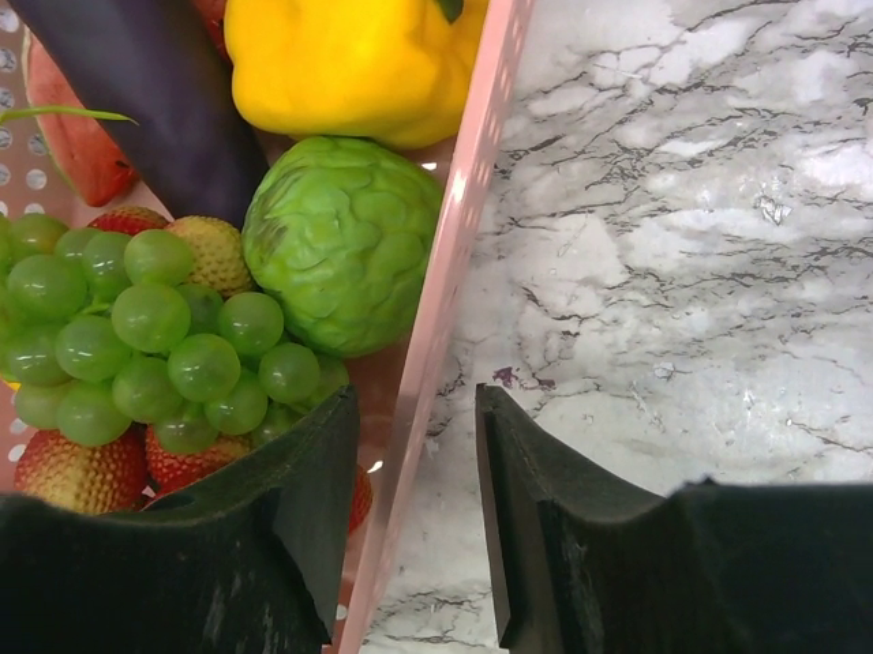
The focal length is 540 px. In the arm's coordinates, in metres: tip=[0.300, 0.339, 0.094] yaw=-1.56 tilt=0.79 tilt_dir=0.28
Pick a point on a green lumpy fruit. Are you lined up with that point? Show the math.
Green lumpy fruit: pixel (341, 239)
Where the gripper would land if it went straight down: (419, 400)
Offset right in the image ~ -0.023 m
Offset up in the image ~ 0.045 m
Image right, in the arm's axes = (cos(yaw), sin(yaw)) = (cos(-1.56), sin(-1.56)) = (0.011, -1.000)
Image up, in the arm's axes = (-sin(yaw), cos(yaw)) = (1.000, 0.011)
Move = offset right * image right + offset up * image up = -0.023 * (0.011, -1.000) + 0.045 * (1.000, 0.011) = (0.045, 0.023) m
Target = tip + move = (0.300, 0.339) + (0.045, 0.023) = (0.345, 0.362) m
Distance to move = sqrt(0.045**2 + 0.023**2) = 0.051 m
Lined up (within 0.02 m)? 0.051 >= 0.02, so no
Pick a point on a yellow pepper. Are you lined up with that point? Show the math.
Yellow pepper: pixel (356, 61)
Where the gripper would land if it went straight down: (419, 400)
Offset right in the image ~ -0.016 m
Offset up in the image ~ 0.092 m
Image right, in the arm's axes = (cos(yaw), sin(yaw)) = (cos(-1.56), sin(-1.56)) = (0.011, -1.000)
Image up, in the arm's axes = (-sin(yaw), cos(yaw)) = (1.000, 0.011)
Move = offset right * image right + offset up * image up = -0.016 * (0.011, -1.000) + 0.092 * (1.000, 0.011) = (0.092, 0.017) m
Target = tip + move = (0.300, 0.339) + (0.092, 0.017) = (0.392, 0.356) m
Distance to move = sqrt(0.092**2 + 0.017**2) = 0.094 m
Lined up (within 0.02 m)? 0.094 >= 0.02, so no
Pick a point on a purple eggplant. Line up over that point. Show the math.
Purple eggplant: pixel (137, 94)
Where the gripper would land if it went straight down: (419, 400)
Offset right in the image ~ -0.096 m
Offset up in the image ~ 0.093 m
Image right, in the arm's axes = (cos(yaw), sin(yaw)) = (cos(-1.56), sin(-1.56)) = (0.011, -1.000)
Image up, in the arm's axes = (-sin(yaw), cos(yaw)) = (1.000, 0.011)
Move = offset right * image right + offset up * image up = -0.096 * (0.011, -1.000) + 0.093 * (1.000, 0.011) = (0.092, 0.097) m
Target = tip + move = (0.300, 0.339) + (0.092, 0.097) = (0.392, 0.436) m
Distance to move = sqrt(0.092**2 + 0.097**2) = 0.134 m
Lined up before moving (within 0.02 m)? 0.134 >= 0.02, so no
